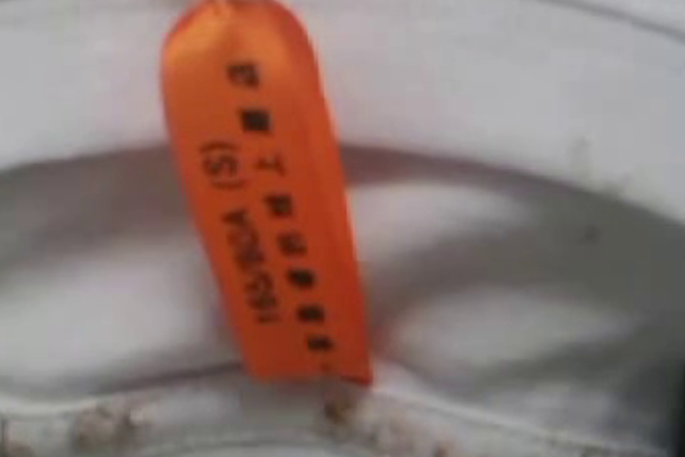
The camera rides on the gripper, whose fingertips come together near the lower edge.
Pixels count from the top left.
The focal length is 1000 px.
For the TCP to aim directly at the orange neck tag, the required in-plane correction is 0.4 cm to the left and 4.2 cm up.
